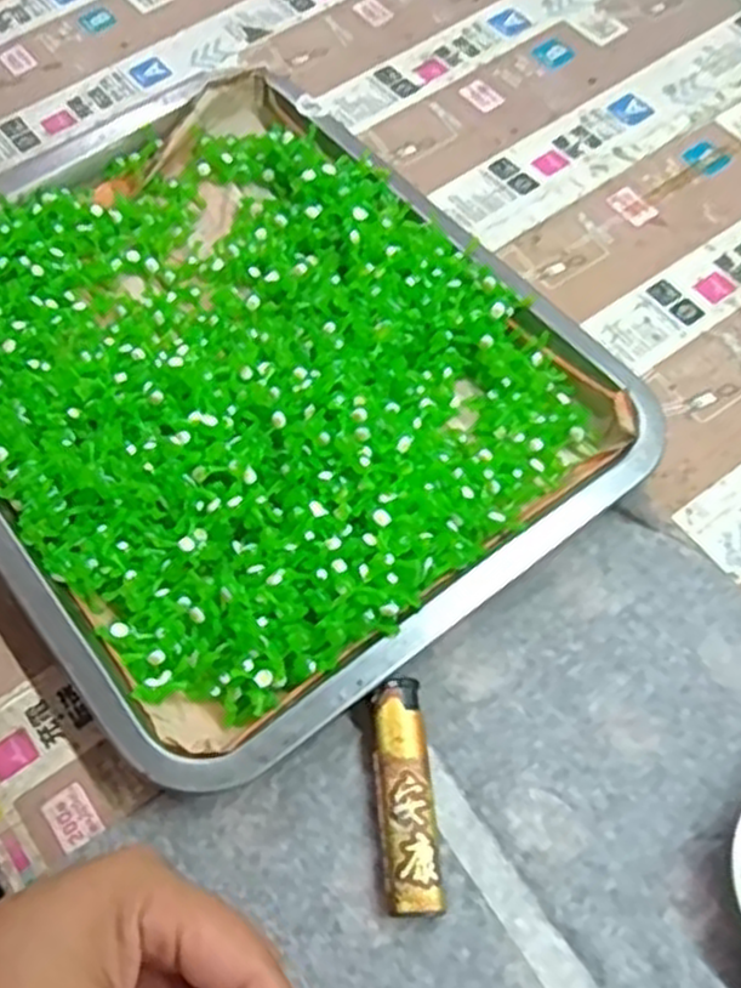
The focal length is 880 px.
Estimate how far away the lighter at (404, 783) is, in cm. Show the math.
Opposite edges: (393, 679), (416, 916)
Physical size ≈ 8.5 cm
Size in the image = √((416 - 393)² + (916 - 679)²) = 238 px
Depth = focal length × physical size / size in the image = 880 × 8.5 / 238 = 31.4 cm
